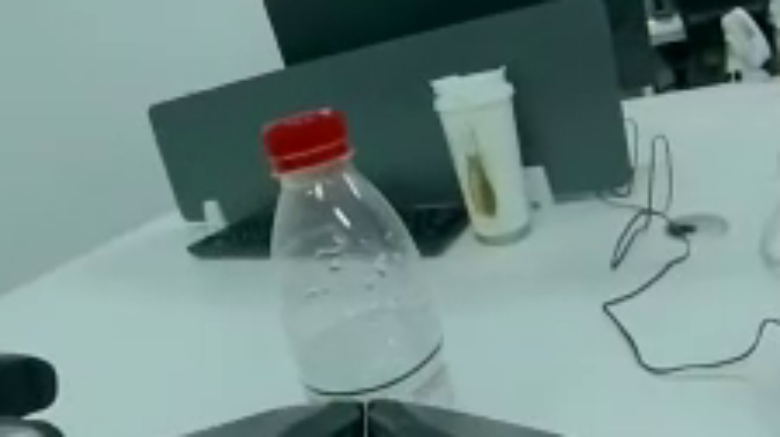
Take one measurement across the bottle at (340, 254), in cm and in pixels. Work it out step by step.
Physical size ≈ 5.0 cm
Opposite edges: (277, 273), (407, 234)
Size in pixels = √((407 - 277)² + (273 - 234)²) = 136 px
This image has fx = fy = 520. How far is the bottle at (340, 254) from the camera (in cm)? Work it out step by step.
Depth = focal length × physical size / size in pixels = 520 × 5.0 / 136 = 19.1 cm
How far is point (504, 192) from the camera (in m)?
0.551
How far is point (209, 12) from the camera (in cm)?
215.2
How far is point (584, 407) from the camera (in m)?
0.304
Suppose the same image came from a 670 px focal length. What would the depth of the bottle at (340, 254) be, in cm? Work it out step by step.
Depth = focal length × physical size / size in pixels = 670 × 5.0 / 136 = 24.6 cm
